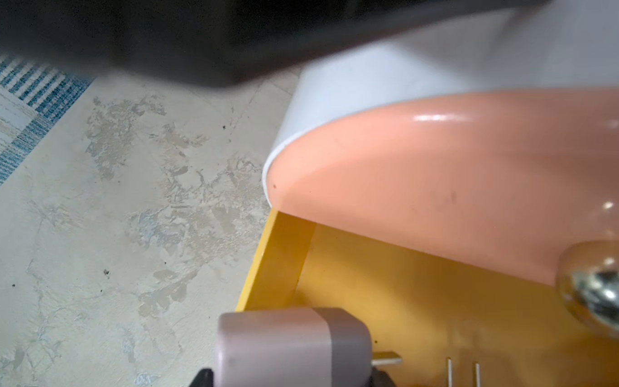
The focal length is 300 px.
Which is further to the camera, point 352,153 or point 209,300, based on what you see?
point 209,300

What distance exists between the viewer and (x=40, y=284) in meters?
0.348

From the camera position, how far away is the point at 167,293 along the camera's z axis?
0.318 m

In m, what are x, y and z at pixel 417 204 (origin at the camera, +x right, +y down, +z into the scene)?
(0.030, 0.003, 0.088)

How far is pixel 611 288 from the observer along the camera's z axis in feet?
0.240

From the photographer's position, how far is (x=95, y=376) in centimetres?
29.6

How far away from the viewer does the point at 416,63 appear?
0.069 m

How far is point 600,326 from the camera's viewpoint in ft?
0.251

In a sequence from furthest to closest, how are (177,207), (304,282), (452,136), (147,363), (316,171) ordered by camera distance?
(177,207), (147,363), (304,282), (316,171), (452,136)

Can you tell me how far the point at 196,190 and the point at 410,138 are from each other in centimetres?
33.1

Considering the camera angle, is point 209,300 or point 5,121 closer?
point 209,300

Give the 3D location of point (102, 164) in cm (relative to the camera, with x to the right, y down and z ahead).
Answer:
(-28.1, -3.5, 39.9)

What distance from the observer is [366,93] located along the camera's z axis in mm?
75

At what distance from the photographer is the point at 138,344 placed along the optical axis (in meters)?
0.302

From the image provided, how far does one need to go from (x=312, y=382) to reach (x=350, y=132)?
62mm

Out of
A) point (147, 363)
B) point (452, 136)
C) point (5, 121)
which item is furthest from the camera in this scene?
point (5, 121)

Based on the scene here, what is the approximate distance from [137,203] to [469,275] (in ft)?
1.180

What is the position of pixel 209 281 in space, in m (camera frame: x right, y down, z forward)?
(-0.107, 0.088, 0.315)

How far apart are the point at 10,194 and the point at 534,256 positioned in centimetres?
58.6

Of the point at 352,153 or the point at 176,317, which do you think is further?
the point at 176,317

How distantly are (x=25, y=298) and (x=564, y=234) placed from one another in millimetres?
500

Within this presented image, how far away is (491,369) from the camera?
166 millimetres

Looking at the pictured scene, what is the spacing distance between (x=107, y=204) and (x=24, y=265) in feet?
0.416
